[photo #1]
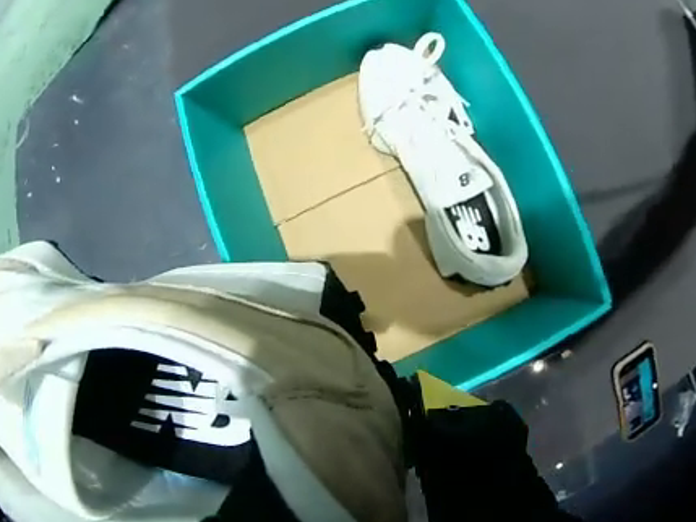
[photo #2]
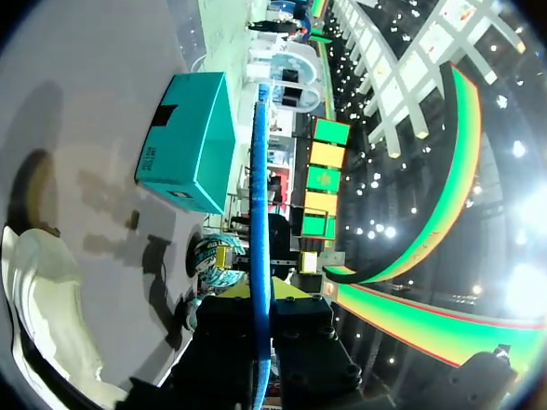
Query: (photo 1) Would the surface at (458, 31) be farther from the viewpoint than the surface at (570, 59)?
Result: no
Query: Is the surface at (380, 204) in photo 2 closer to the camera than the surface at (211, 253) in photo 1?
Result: no
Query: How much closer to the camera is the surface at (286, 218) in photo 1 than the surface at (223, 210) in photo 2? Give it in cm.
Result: 27.2 cm
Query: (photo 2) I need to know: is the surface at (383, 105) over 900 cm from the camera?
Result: no
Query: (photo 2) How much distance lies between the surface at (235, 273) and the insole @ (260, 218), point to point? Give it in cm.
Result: roughly 72.0 cm
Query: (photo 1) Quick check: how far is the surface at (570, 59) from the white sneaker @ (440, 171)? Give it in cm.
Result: roughly 31.6 cm
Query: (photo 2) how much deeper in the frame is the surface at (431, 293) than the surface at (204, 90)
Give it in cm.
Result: roughly 289.8 cm
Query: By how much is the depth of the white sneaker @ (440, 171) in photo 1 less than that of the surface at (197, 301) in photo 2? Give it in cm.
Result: 34.5 cm
